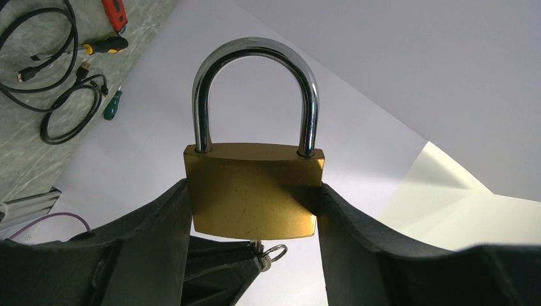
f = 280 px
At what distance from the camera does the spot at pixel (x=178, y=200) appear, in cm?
The camera is 11 centimetres from the spot at pixel (x=178, y=200).
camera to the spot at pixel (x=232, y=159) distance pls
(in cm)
About 12 centimetres from the camera.
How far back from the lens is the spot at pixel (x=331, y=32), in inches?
Roughly 27 inches.
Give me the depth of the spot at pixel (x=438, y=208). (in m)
Looks like 0.94 metres.
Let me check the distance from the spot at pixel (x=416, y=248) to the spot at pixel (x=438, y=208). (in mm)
Close to 1043 millimetres.
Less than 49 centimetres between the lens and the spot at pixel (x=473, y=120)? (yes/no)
no
